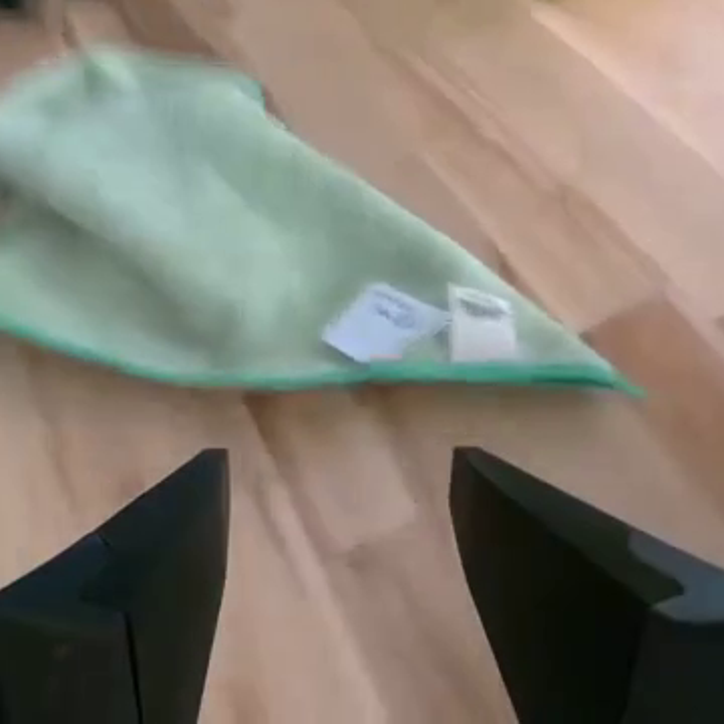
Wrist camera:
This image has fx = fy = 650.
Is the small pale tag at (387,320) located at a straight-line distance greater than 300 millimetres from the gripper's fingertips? No
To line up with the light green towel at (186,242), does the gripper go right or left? Left
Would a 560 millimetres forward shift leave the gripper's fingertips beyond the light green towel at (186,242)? Yes
